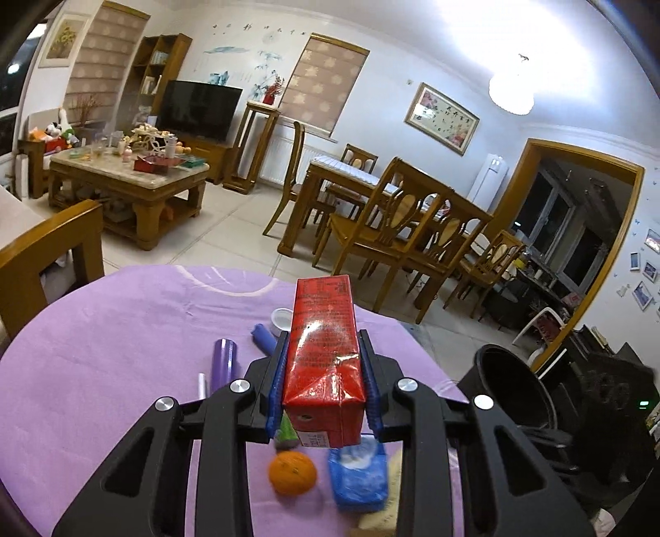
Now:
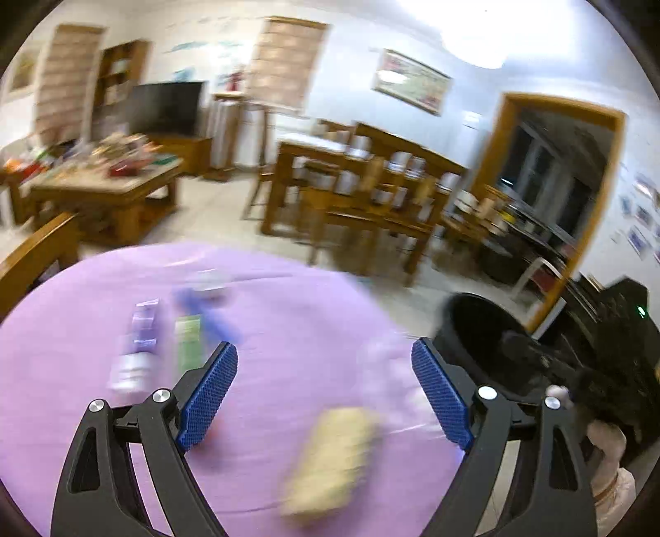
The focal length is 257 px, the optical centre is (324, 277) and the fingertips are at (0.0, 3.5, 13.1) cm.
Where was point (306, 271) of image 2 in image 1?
[365, 316]
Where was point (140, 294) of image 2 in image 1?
[204, 324]
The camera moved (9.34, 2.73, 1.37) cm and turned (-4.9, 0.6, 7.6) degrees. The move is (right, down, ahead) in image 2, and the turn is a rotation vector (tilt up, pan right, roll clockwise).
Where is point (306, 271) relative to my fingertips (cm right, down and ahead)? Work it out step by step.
Same point in image 1: (365, 316)
Lens distortion: small
Corrected for the turn = (365, 316) rotated by (4.9, -0.6, -7.6) degrees = (365, 288)
Disparity in x = 365 - 306 = 59 px
Pixels from centre = 365 - 324 = 41 px
Depth = (focal length * move right - pixels from centre * move ahead) / disparity = (257 * 9.34 - 41 * 1.37) / 59 = (2400.38 - 56.17) / 59 = 2344.21 / 59 = 39.7 cm
Right of the camera = (x - centre x) * depth / focal length = (306 - 324) * 39.7 / 257 = -2.8 cm
Down from the camera = (y - centre y) * depth / focal length = (271 - 277) * 39.7 / 257 = -0.9 cm
From the fingertips = (right, down, depth) - fingertips = (-2.8, -0.9, 39.7) - (0.0, 3.5, 13.1) = (-2.8, -4.4, 26.6) cm
Between the fingers? no
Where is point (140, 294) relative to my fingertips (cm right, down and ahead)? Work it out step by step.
Same point in image 1: (204, 324)
Lens distortion: too large to triangulate
Estimated depth: about 24.7 cm
Right of the camera: about -21.9 cm
Down from the camera: about 2.0 cm
From the fingertips = (right, down, depth) - fingertips = (-21.9, 2.0, 24.7) - (0.0, 3.5, 13.1) = (-21.9, -1.5, 11.6) cm
Between the fingers? no
